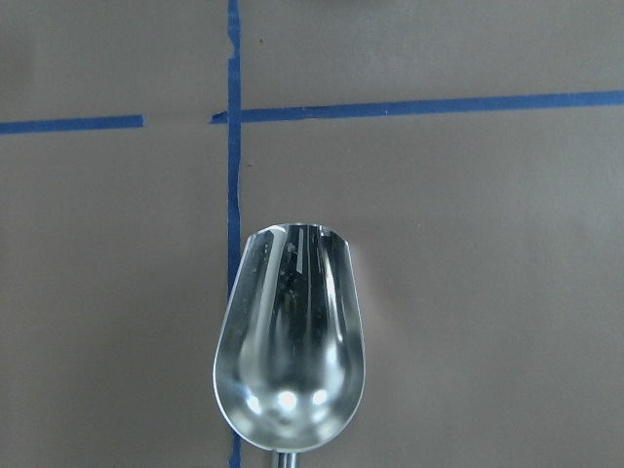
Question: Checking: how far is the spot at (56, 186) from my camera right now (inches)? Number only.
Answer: 14.1

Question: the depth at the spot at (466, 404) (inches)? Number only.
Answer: 12.5

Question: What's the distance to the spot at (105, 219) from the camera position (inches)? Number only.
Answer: 13.9

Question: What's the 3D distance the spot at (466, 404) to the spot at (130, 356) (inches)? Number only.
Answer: 9.9

